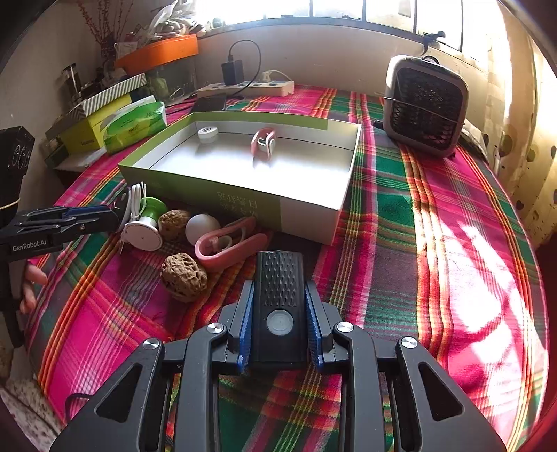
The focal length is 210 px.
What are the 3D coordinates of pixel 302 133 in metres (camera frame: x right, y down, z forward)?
(0.031, -0.121, 0.238)

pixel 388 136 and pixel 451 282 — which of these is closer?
pixel 451 282

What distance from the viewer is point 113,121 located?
0.281m

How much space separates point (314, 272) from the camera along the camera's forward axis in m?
0.138

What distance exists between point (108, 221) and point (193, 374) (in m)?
0.171

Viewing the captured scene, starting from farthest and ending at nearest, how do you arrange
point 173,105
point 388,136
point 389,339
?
point 173,105 > point 388,136 > point 389,339

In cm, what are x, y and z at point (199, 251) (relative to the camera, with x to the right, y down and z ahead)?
(-5.0, 1.2, 13.1)

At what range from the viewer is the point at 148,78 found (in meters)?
0.418

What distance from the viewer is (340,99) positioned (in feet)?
1.280

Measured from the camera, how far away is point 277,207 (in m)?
0.140

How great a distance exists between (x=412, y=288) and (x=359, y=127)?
0.560 feet

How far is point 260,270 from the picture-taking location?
115mm

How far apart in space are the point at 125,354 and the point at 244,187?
0.144m

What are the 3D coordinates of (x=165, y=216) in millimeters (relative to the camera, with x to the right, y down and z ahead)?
(-82, -12, 141)

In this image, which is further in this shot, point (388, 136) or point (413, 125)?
point (388, 136)

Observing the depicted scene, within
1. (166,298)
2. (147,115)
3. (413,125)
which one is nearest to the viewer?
(166,298)

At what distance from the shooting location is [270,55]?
18.24 inches

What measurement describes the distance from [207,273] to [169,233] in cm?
4.2

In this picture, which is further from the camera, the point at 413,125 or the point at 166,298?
the point at 413,125

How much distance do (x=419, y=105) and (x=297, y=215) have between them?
237mm

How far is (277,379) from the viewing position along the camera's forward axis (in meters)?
0.096

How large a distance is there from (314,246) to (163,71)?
2.166ft

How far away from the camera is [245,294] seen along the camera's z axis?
104mm
